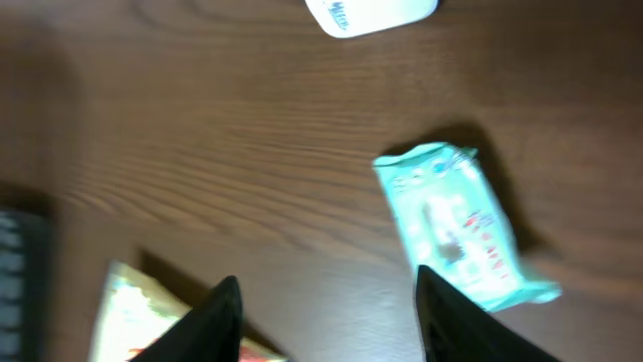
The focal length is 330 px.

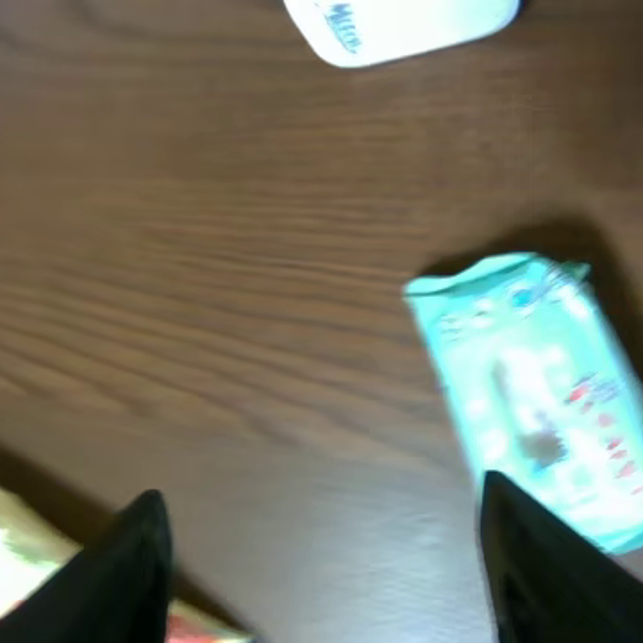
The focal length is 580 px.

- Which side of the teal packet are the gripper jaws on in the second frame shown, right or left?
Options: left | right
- left
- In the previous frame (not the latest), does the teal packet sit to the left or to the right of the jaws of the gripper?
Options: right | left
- right
